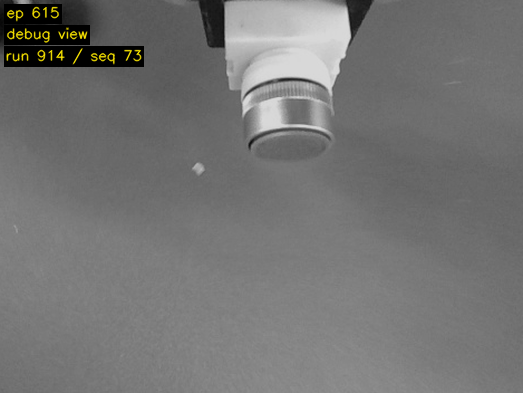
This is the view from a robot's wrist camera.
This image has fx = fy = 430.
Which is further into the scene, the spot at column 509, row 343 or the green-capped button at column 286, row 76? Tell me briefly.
The spot at column 509, row 343 is deeper.
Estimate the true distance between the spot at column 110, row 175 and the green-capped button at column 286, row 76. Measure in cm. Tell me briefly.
Around 15.7 cm.
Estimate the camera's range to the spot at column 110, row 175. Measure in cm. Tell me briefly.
It's about 24.7 cm away.
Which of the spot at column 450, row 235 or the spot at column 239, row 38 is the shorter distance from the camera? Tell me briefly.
The spot at column 239, row 38 is in front.
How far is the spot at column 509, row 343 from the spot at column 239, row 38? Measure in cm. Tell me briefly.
Close to 22.8 cm.
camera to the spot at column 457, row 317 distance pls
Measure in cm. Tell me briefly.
Around 24.8 cm.
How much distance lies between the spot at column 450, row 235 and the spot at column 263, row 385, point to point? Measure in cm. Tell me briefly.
Close to 13.8 cm.
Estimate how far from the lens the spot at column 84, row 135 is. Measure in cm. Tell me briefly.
It's 25.1 cm away.
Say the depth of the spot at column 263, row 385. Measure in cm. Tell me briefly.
Maybe 22.7 cm.
